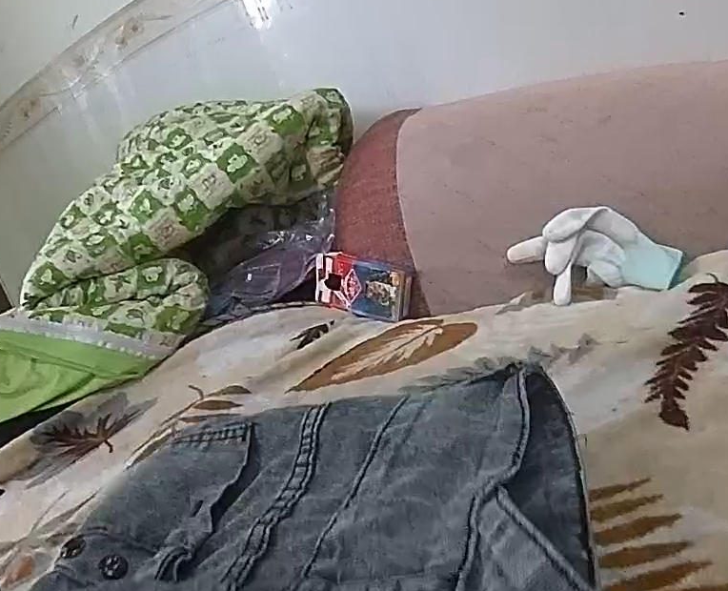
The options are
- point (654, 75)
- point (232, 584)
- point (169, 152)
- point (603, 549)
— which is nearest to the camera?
point (232, 584)

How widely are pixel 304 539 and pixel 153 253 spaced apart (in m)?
0.529

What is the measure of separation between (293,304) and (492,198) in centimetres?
25.7

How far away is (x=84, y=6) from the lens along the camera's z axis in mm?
950

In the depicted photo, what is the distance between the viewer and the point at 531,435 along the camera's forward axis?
249mm

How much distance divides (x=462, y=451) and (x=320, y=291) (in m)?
0.448

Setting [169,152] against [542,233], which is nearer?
[542,233]

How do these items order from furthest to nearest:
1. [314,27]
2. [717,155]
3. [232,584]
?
[314,27]
[717,155]
[232,584]

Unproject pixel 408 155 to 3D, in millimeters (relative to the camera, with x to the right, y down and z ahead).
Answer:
(48, -159, 649)

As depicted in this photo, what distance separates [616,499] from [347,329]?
0.384 m

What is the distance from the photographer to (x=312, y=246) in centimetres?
71.4

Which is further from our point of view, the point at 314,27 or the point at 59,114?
the point at 59,114

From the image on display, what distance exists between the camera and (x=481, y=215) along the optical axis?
59.2 centimetres

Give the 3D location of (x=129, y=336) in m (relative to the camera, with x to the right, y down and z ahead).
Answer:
(-0.259, 0.034, 0.616)

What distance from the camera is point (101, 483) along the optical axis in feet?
1.476

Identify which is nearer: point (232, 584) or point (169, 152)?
point (232, 584)

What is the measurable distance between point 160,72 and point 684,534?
103.4 cm

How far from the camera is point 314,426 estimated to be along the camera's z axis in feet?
0.956

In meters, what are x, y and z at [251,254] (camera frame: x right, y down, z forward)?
(-0.143, -0.057, 0.746)

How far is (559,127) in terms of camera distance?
0.577 meters

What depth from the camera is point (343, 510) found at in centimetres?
22.9

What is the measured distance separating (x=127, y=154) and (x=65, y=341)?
35.7 centimetres

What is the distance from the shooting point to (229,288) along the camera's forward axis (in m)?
0.705
